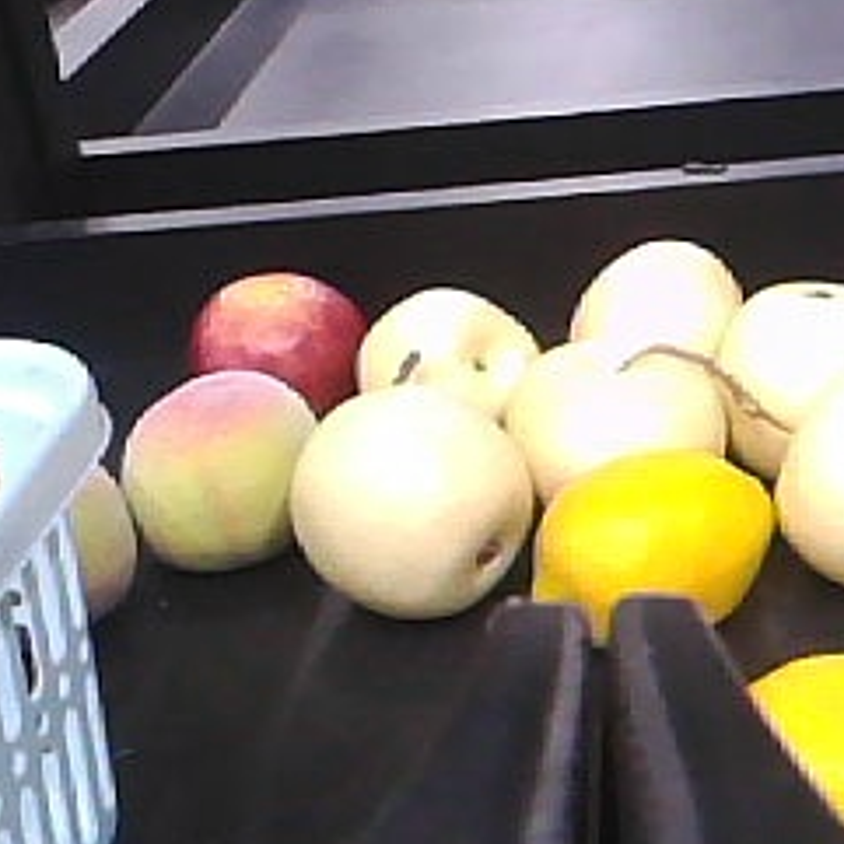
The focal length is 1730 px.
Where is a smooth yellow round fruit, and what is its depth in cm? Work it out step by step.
Location: (667, 523)
Edge pixels: (536, 550), (770, 528)
Size in pixels = sqrt((770 - 536)^2 + (550 - 528)^2) = 235 px
Actual size ≈ 8.1 cm
Depth = focal length * actual size / size in pixels = 1730 * 8.1 / 235 = 59.6 cm
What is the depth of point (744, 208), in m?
0.821
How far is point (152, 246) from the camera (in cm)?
83.9
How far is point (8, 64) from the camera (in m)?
0.868
